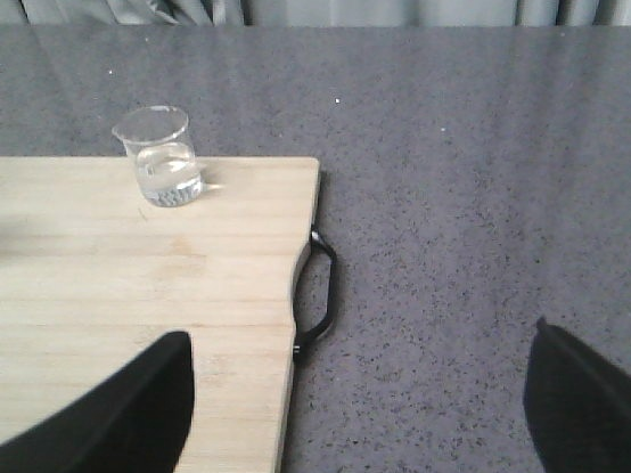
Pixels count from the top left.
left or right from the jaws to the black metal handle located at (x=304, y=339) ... left
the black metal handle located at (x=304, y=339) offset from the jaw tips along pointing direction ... 188 millimetres
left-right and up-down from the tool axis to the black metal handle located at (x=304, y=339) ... left 36 millimetres, down 115 millimetres
